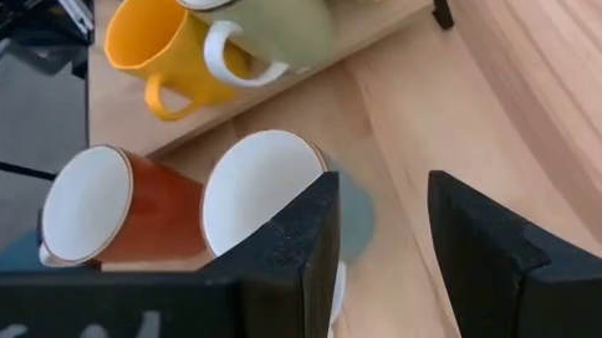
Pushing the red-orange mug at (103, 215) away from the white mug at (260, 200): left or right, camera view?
Left.

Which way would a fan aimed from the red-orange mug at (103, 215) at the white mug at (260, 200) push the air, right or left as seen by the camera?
Right.

